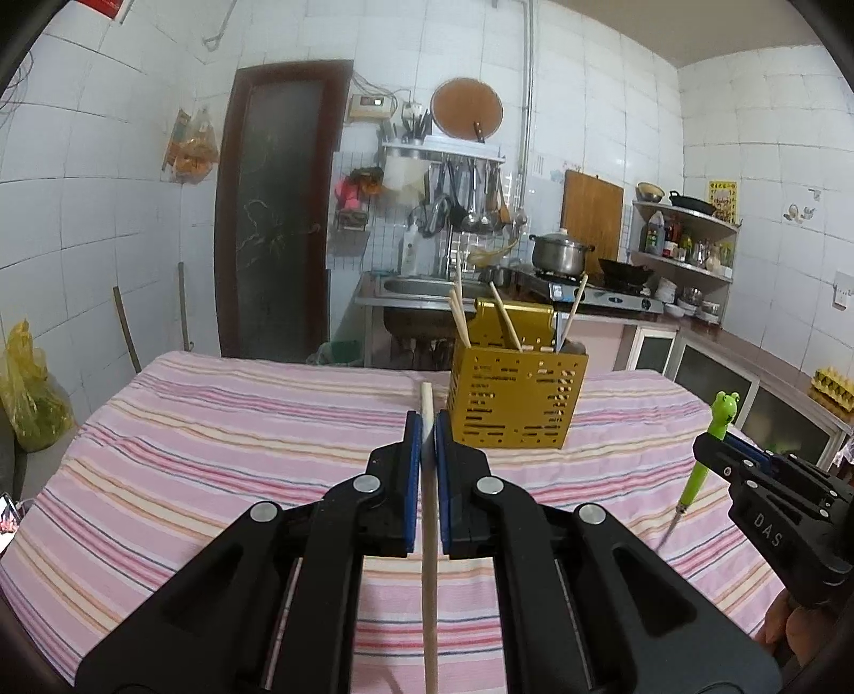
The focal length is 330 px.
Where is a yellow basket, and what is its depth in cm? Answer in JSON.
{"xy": [508, 399], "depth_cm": 36.4}
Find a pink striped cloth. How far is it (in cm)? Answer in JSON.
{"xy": [203, 437], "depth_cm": 31.2}
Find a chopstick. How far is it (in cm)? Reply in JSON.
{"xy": [499, 302], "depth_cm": 40.3}
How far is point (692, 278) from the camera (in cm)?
160.2
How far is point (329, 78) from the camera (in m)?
1.223
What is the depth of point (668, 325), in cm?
129.9
